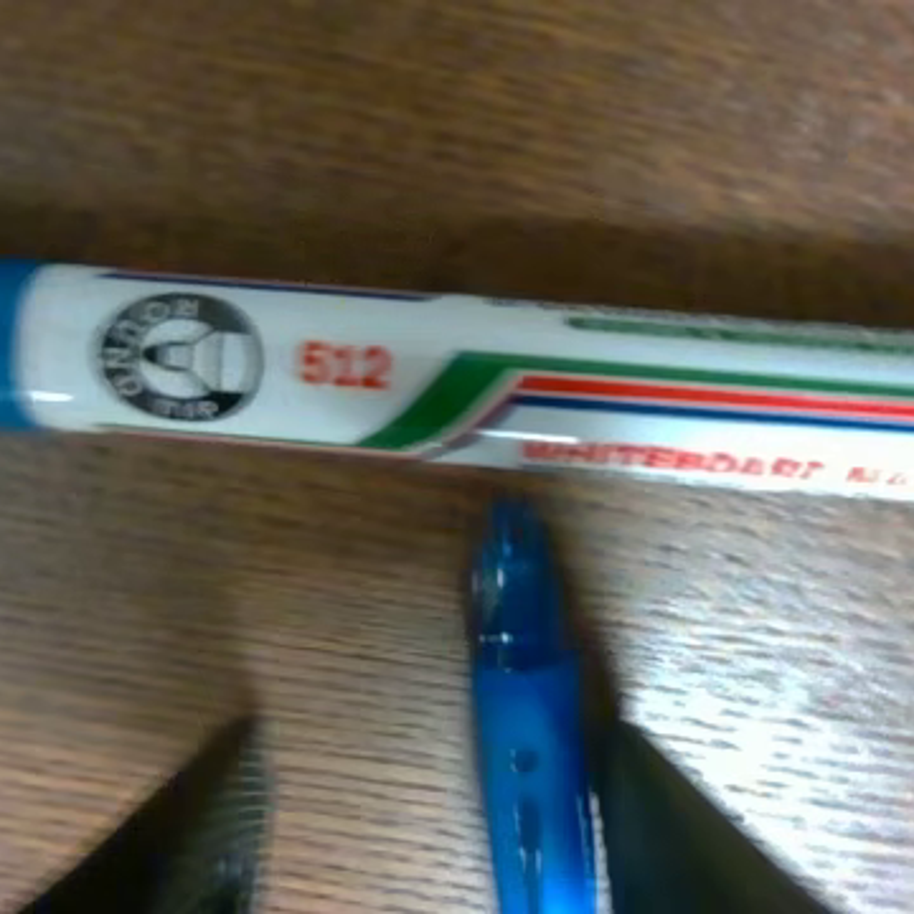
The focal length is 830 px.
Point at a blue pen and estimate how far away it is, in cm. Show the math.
Position in the image: (524, 663)
Edge pixels: (476, 713), (577, 704)
Span in the image = sqrt((577 - 476)^2 + (713 - 704)^2) = 101 px
Real span ≈ 1.1 cm
Depth = focal length * real span / span in the image = 830 * 1.1 / 101 = 9.0 cm
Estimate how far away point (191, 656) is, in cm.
9.4
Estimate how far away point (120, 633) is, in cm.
9.3
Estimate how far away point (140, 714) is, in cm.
9.6
